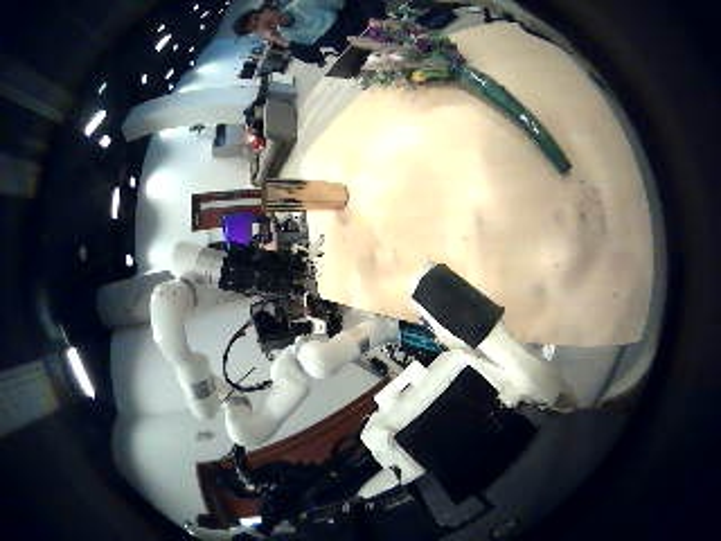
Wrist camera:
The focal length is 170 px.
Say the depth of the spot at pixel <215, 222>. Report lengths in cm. 305.0
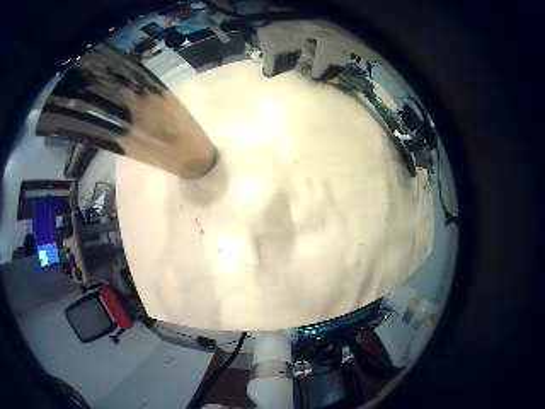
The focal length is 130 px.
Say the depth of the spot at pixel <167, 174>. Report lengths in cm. 28.0
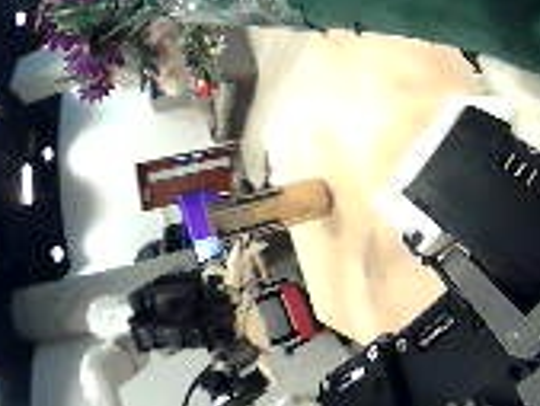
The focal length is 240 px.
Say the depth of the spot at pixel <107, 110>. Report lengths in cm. 401.1
